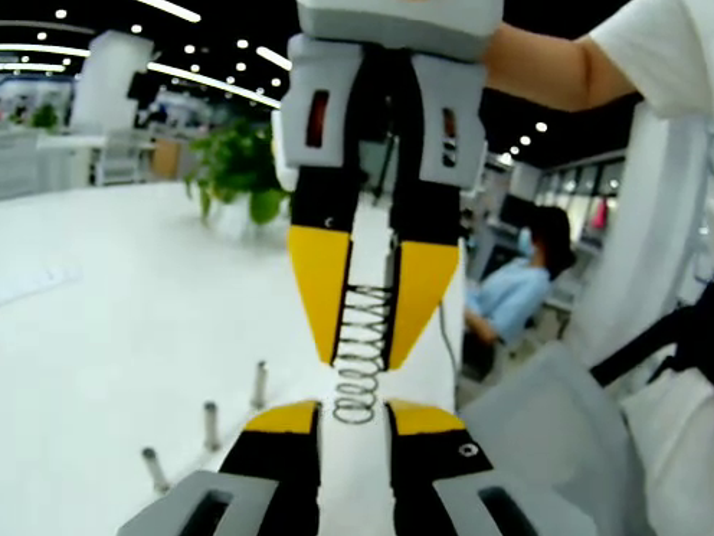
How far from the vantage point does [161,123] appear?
4.08 meters

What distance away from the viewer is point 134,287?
385mm

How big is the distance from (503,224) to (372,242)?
2.53 m

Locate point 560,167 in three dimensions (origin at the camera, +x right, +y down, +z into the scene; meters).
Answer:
(3.961, -1.890, 4.740)

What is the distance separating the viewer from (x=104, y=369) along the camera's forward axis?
23.2 centimetres

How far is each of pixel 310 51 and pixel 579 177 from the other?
5.80 m

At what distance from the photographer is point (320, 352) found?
104 millimetres

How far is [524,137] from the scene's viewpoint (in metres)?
4.79

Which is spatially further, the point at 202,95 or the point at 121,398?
the point at 202,95

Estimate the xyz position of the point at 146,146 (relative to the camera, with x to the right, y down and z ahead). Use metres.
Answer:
(-2.114, -1.210, 2.361)

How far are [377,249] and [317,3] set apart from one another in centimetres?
89.9

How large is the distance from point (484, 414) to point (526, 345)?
2370mm

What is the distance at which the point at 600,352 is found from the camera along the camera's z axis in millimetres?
1776

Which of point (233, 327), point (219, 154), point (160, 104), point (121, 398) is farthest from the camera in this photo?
point (160, 104)

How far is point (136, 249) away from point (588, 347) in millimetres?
2834

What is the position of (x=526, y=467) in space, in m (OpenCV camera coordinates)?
(0.165, 0.194, 0.216)

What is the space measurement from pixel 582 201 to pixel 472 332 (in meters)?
4.61

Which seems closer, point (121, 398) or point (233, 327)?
point (121, 398)

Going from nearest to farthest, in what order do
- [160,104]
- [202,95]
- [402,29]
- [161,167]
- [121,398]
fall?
[402,29] < [121,398] < [161,167] < [160,104] < [202,95]

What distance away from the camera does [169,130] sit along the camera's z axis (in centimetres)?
424.7

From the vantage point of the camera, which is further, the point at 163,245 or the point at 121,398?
the point at 163,245

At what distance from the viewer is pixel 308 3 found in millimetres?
78

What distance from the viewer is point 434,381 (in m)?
0.41
